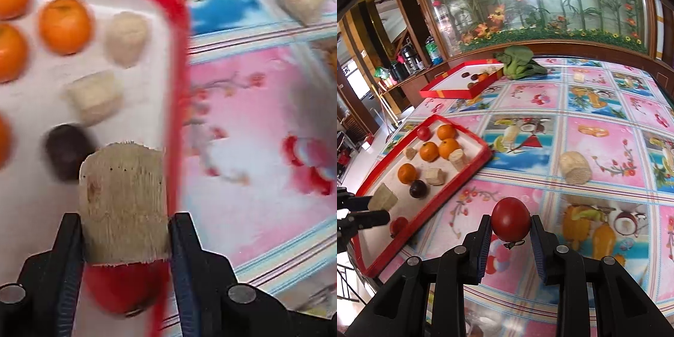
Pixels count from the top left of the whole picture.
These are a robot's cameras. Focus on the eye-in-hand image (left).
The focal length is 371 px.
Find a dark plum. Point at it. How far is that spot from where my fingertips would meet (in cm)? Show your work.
Where the fingertips would meet: pixel (124, 224), depth ≈ 13.1 cm
Dark plum: pixel (66, 150), depth ≈ 17.5 cm
Ahead = object depth - fingertip depth = 17.5 - 13.1 = 4.4 cm
Right of the fingertips ≈ -2.8 cm
Down from the fingertips ≈ -2.4 cm
Distance = sqrt(ahead^2 + right^2 + down^2) = sqrt(4.4^2 + (-2.8)^2 + (-2.4)^2) = 5.7 cm
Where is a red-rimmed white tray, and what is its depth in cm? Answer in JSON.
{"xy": [180, 22], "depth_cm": 22.3}
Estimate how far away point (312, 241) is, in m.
0.191
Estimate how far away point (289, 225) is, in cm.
19.5
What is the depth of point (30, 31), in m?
0.231
